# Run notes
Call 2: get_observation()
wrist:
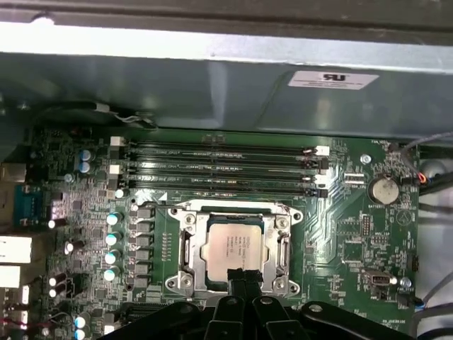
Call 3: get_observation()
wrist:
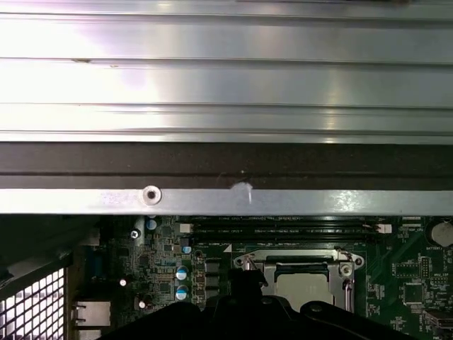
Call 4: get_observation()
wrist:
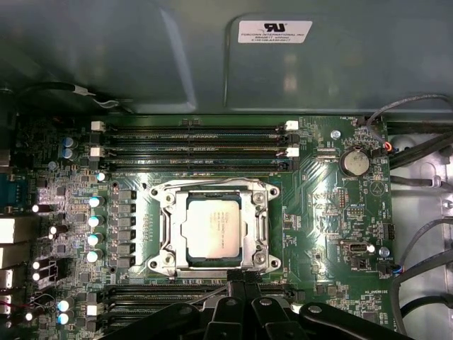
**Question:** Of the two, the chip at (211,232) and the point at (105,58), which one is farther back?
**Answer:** the chip at (211,232)

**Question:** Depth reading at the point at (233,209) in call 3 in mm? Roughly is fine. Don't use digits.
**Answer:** seventy-two millimetres

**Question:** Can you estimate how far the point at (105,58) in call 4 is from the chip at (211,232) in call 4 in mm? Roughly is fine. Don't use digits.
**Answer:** one hundred thirty-five millimetres

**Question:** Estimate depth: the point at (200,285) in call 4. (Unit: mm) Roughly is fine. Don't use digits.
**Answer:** two hundred fourteen millimetres

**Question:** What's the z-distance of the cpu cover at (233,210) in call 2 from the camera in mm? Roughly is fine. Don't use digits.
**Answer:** two hundred thirteen millimetres

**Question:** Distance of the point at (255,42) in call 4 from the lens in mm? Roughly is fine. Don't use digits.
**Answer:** one hundred twenty-eight millimetres

